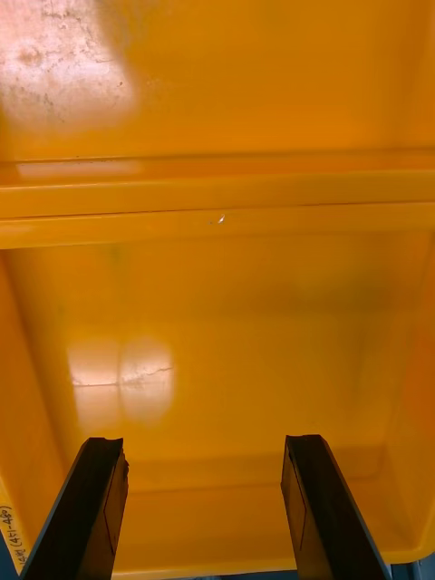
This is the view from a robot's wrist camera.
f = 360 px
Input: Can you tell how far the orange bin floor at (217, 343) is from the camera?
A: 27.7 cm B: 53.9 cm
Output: A
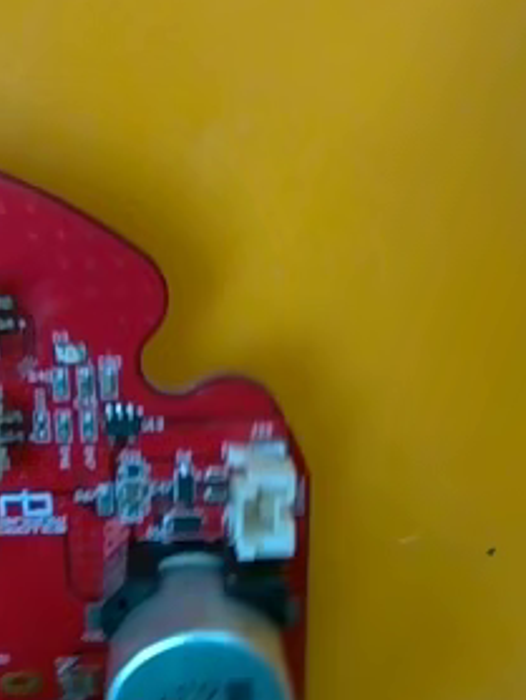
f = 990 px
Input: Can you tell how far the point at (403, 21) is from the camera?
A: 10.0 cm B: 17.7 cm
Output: A
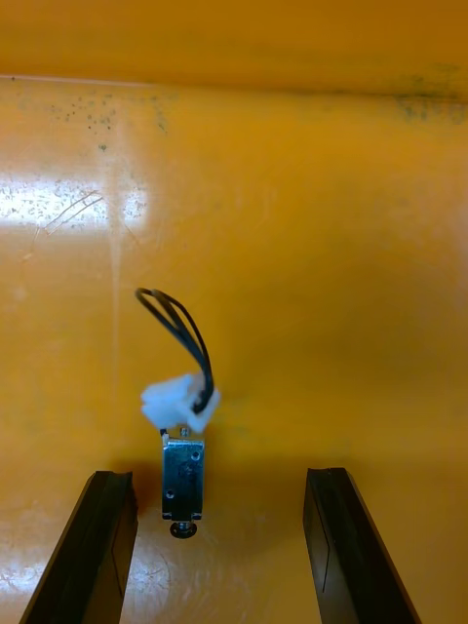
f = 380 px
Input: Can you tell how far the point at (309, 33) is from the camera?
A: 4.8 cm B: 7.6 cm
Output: B
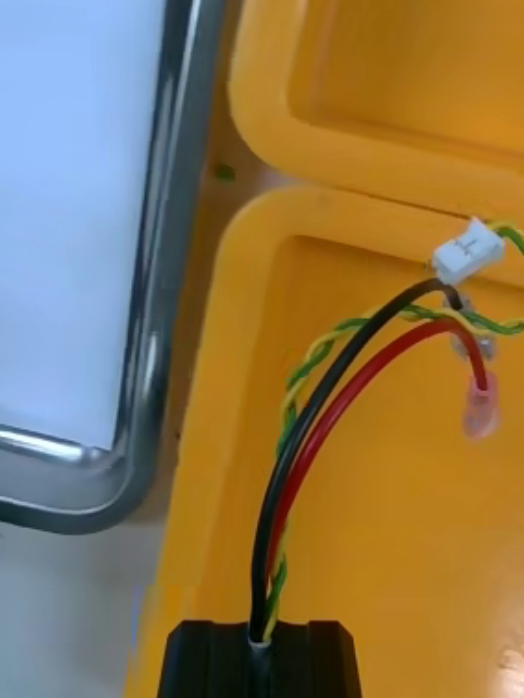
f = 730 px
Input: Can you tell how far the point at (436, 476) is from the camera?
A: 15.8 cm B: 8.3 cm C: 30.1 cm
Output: C
